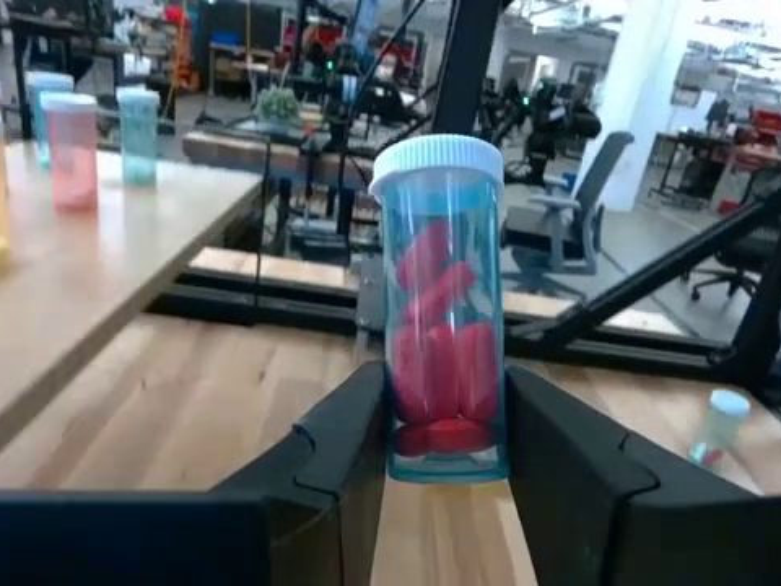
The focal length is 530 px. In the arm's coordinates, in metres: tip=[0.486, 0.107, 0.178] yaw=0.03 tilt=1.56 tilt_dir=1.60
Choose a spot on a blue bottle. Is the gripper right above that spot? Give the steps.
Blue bottle: at (438, 188)
Spot straight below the gripper: (452, 389)
Offset right in the picture ≈ -0.010 m
Offset up in the picture ≈ 0.001 m
Picture right, in the arm's axes = (cos(yaw), sin(yaw)) = (cos(0.03), sin(0.03)) = (1.000, 0.030)
Picture up, in the arm's axes = (-sin(yaw), cos(yaw)) = (-0.030, 1.000)
Move = offset right · picture right + offset up · picture up = -0.010 · (1.000, 0.030) + 0.001 · (-0.030, 1.000) = (-0.010, 0.001) m
Target = tip + move = (0.486, 0.107) + (-0.010, 0.001) = (0.476, 0.108) m
Length of the move = √((-0.010)² + 0.001²) = 0.010 m
Lined up (within 0.02 m)? 0.010 < 0.02, so yes
